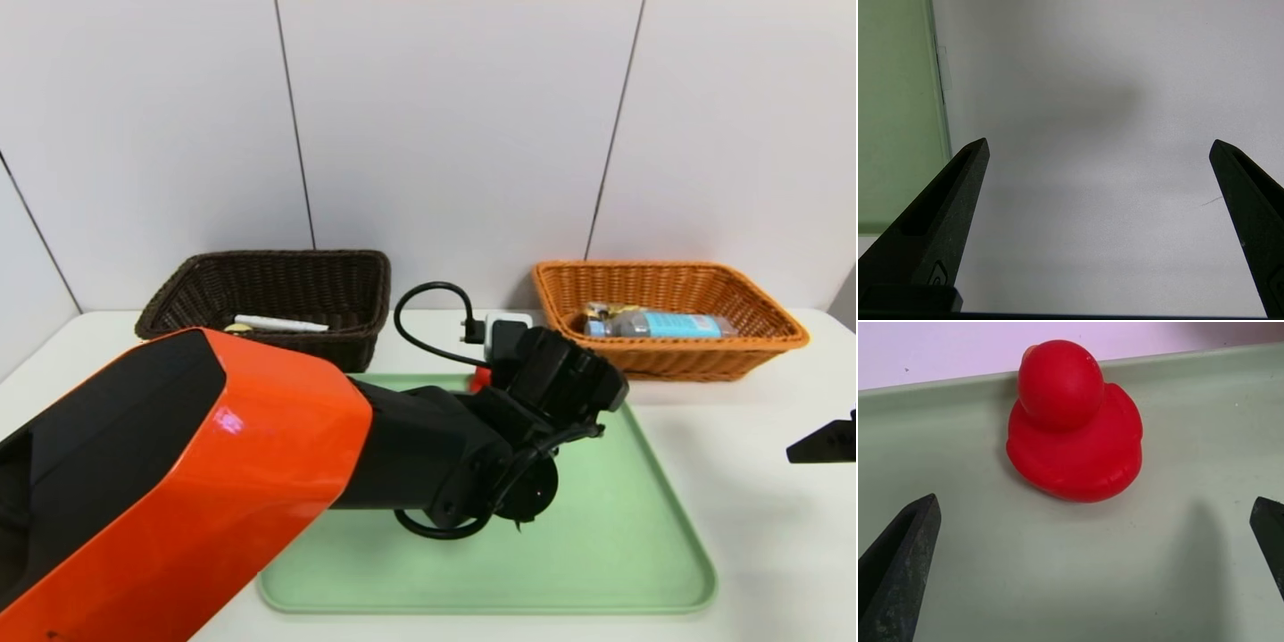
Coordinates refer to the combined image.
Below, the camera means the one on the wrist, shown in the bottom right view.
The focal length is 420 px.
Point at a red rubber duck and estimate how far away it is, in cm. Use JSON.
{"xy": [1072, 428], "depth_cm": 13.4}
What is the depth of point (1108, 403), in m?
0.140
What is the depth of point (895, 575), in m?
0.088
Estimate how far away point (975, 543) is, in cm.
15.1
